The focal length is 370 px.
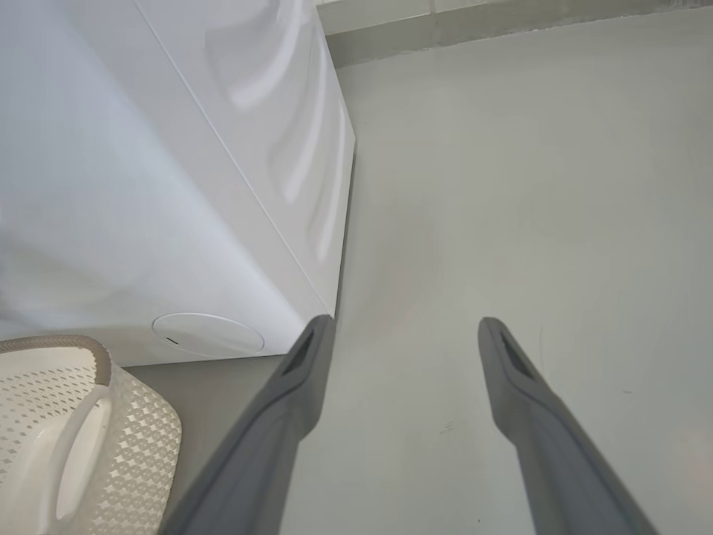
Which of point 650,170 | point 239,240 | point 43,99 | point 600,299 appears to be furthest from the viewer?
point 650,170

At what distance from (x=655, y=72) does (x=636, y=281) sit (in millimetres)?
414

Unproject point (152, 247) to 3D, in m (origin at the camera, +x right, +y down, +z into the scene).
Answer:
(-0.141, -0.014, 0.266)

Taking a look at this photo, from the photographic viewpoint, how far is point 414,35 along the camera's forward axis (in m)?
0.72

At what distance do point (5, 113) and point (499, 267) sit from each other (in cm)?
41.1

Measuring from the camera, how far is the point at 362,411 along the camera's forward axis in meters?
0.36

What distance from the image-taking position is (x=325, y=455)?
1.155 feet

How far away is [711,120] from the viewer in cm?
42.6

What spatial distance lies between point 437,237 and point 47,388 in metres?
0.49

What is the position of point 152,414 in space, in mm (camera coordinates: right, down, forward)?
(-196, 143, 367)

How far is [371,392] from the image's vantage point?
37.1 centimetres

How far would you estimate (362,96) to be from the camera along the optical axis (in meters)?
0.71

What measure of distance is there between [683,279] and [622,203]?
0.12 m

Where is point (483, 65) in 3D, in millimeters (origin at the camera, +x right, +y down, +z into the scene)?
(240, -383, 656)

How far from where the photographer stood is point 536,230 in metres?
0.42

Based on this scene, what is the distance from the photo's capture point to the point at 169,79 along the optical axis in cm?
20.4

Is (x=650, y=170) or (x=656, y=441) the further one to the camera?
(x=650, y=170)

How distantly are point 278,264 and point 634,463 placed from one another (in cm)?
33.3

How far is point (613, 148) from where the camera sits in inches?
17.70

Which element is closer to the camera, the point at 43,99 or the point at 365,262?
the point at 43,99

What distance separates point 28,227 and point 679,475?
510 mm

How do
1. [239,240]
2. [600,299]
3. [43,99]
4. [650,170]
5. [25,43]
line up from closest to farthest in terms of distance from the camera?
[25,43] → [43,99] → [239,240] → [600,299] → [650,170]

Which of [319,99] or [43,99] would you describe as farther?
[319,99]
